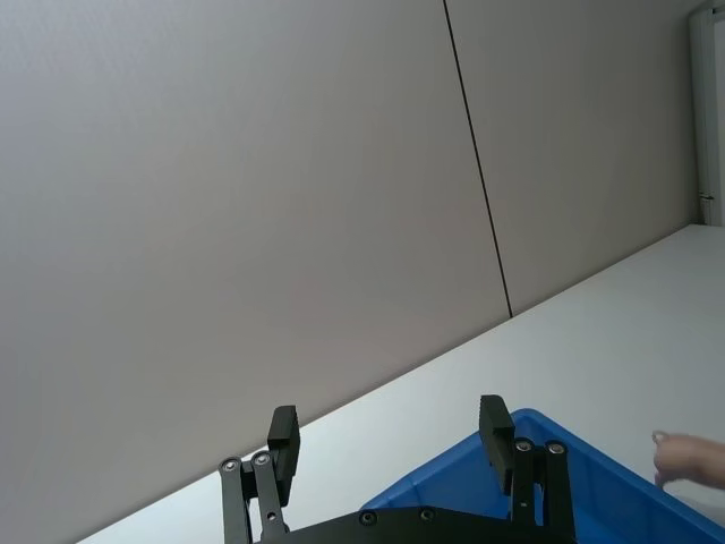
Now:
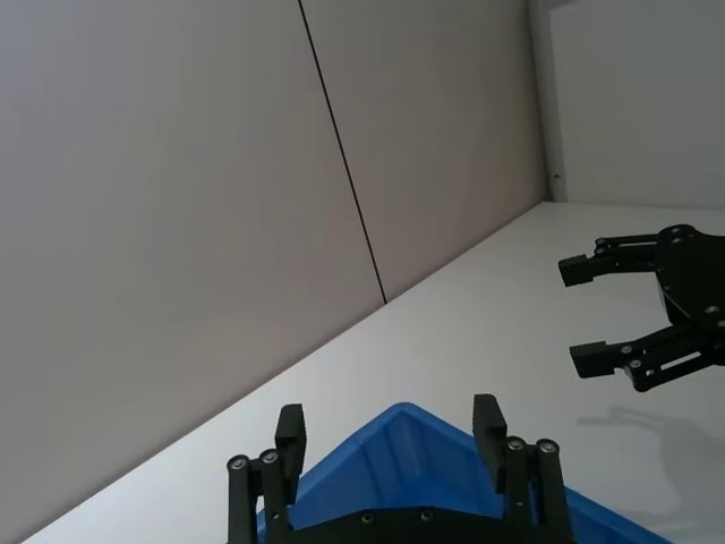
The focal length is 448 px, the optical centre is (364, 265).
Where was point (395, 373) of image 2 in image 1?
[519, 382]
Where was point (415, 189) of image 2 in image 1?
[550, 208]
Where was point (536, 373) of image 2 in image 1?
[667, 401]
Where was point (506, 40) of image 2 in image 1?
[663, 54]
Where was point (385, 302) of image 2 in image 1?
[511, 315]
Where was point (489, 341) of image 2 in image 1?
[618, 364]
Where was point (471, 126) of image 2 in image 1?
[615, 145]
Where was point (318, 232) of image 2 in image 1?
[454, 246]
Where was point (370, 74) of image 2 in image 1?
[514, 99]
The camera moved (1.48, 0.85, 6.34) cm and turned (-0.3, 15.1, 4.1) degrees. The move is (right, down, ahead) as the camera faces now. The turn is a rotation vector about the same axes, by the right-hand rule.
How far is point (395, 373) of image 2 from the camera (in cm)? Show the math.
In image 1: (519, 382)
Lens distortion: small
Without the rotation = (519, 382) rotated by (0.3, -15.1, -4.1) degrees = (402, 367)
Disparity in x = 402 - 395 = 7 px, too small to triangulate
Estimated depth ~ 49.8 cm
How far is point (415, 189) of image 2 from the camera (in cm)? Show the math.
In image 1: (550, 208)
Lens distortion: small
Without the rotation = (550, 208) rotated by (0.3, -15.1, -4.1) degrees = (419, 201)
Disparity in y = 201 - 189 = 12 px
Pixels from centre = 201 - 265 = -64 px
Depth = (focal length * move down - pixels from centre * move ahead) / disparity = (448 * 0.85 - (-64) * 6.34) / 12 = (380.8 - (-405.76)) / 12 = 786.56 / 12 = 65.5 cm
